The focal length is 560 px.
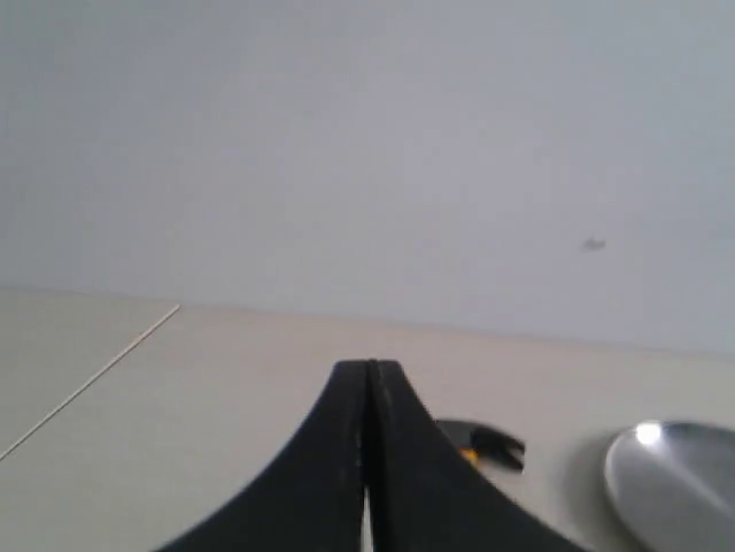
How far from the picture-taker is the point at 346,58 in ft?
1.973

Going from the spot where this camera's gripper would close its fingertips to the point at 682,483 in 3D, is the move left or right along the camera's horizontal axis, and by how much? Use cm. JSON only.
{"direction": "right", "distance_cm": 25.0}

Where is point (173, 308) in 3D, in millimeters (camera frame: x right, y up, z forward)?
(-247, -76, 732)

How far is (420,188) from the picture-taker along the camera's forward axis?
2.104ft

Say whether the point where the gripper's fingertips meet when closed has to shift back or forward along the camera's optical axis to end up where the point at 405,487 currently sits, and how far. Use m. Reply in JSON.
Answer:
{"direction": "back", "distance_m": 0.048}

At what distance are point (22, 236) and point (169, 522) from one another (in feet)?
1.705

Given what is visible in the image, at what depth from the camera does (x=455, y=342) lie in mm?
672

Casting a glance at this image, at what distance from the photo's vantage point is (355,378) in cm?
10.5

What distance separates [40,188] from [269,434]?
465 millimetres

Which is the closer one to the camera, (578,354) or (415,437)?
(415,437)

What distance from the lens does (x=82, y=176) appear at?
2.321ft

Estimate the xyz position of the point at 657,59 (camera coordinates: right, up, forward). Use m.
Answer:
(0.283, 0.185, 0.555)

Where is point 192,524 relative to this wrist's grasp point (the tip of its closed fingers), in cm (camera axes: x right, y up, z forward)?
(-12.2, -15.8, 27.6)

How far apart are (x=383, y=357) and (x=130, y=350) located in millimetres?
277

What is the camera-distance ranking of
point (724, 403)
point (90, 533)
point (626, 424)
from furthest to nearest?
point (724, 403) → point (626, 424) → point (90, 533)

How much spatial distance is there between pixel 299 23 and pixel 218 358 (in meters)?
0.366

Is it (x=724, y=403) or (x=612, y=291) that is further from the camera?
(x=612, y=291)

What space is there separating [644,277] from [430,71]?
33.0 cm

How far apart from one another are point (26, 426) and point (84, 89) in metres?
0.381

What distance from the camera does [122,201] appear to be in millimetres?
711

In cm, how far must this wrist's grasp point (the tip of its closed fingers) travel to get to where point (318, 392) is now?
45.4

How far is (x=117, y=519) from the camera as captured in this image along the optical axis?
39.8cm

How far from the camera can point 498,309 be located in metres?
0.679

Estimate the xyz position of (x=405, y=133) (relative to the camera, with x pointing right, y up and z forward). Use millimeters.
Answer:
(44, 127, 622)

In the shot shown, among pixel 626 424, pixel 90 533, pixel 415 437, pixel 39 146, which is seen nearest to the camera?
pixel 415 437

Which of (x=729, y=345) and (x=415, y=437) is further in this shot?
(x=729, y=345)

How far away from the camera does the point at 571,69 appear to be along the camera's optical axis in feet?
1.871
